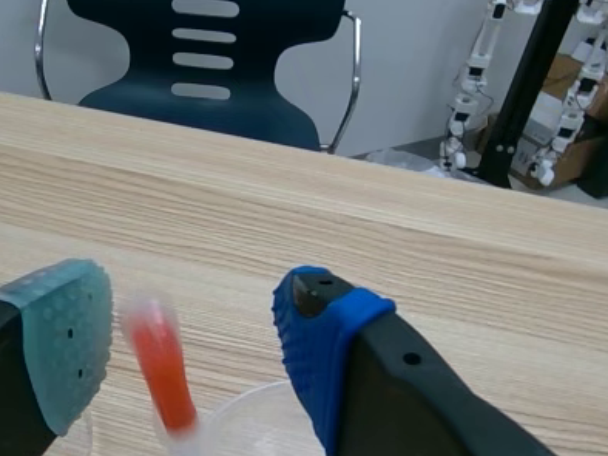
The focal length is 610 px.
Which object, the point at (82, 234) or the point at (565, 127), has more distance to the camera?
the point at (565, 127)
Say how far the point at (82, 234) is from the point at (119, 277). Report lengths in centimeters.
around 4.4 cm
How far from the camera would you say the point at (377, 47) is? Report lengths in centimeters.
around 151.3 cm
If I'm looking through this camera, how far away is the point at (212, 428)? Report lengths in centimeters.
around 26.1 cm
